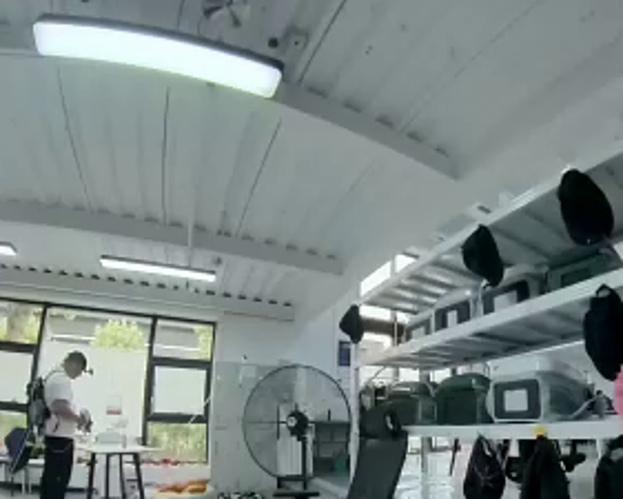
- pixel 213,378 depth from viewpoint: 4.50 meters
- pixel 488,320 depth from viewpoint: 1.13 meters
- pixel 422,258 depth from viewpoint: 1.67 meters
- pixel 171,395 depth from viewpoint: 4.67 meters
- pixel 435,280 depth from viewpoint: 1.84 meters
